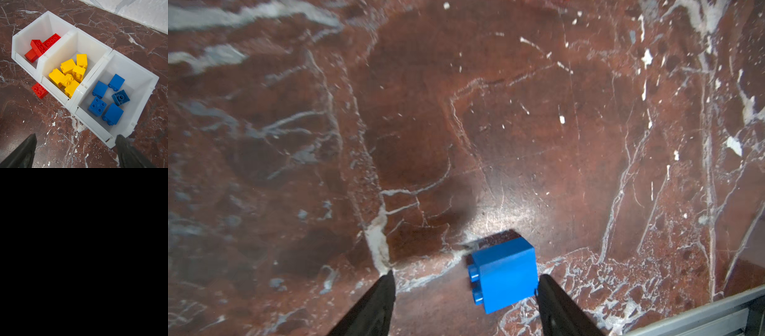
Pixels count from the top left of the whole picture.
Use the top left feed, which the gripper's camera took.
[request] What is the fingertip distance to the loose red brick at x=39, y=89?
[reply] 20.6 centimeters.
